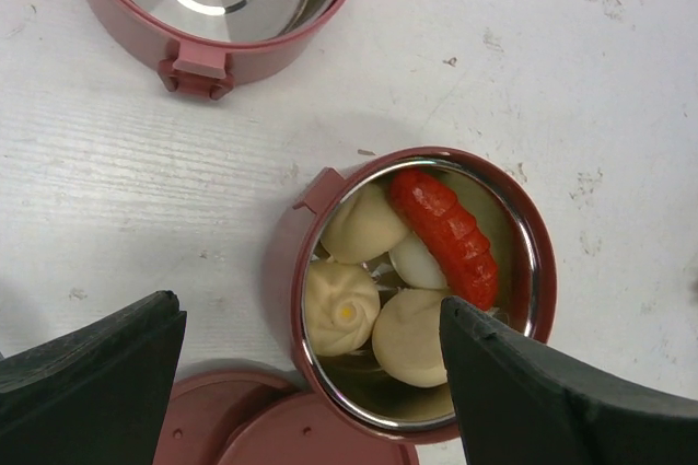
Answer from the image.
1. Does the filled bowl seen at [533, 254] need to move down or up in the image so that it reaches the empty bowl seen at [246, 55]?
a) down
b) up
b) up
2. Please say whether the red sausage is too wide for gripper fingers that open to 2 inches.
a) Yes
b) No
b) No
3. I need the image direction: is the red sausage up or down from the empty bowl seen at [246, 55] in this shot?
a) up
b) down
b) down
4. Left or right: which way does the empty bowl seen at [246, 55] travel to reach the red sausage in this shot?
a) left
b) right
b) right
5. Which direction, right or left, would a robot push the empty bowl seen at [246, 55] to get it to the filled bowl seen at [533, 254]?
a) left
b) right
b) right
